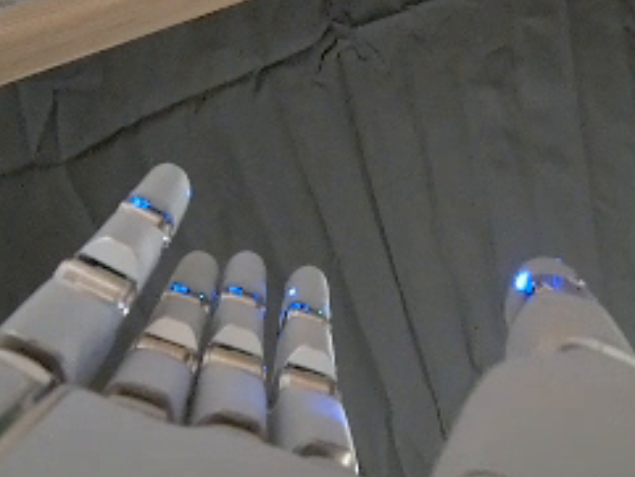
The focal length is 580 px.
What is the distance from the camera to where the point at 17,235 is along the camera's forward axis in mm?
748

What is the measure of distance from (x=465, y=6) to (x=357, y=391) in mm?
583

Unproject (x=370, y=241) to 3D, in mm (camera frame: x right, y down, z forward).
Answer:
(85, 6, 920)

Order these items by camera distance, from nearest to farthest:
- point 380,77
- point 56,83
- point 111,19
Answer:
1. point 111,19
2. point 56,83
3. point 380,77

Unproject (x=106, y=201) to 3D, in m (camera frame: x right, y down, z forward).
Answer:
(-0.272, -0.042, 0.777)

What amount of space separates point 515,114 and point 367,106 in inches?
10.34

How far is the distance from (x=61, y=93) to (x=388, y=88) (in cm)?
44.3

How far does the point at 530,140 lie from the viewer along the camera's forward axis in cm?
97.9

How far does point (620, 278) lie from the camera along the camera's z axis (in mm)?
1084

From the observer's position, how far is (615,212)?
1052mm

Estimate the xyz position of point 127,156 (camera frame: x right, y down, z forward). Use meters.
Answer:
(-0.243, -0.095, 0.776)

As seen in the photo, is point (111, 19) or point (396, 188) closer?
point (111, 19)

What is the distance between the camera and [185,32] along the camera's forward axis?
77.1 centimetres

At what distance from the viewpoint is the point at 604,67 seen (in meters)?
0.985

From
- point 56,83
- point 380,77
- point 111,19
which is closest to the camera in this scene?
point 111,19

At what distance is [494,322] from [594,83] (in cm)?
41.2

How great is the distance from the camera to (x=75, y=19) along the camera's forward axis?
1.661ft

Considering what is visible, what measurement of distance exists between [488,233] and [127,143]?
0.589 m

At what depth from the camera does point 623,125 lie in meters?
1.019

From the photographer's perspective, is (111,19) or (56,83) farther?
(56,83)

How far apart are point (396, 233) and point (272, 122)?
0.257 metres

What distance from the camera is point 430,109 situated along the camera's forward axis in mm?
912

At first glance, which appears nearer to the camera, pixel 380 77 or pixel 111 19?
pixel 111 19
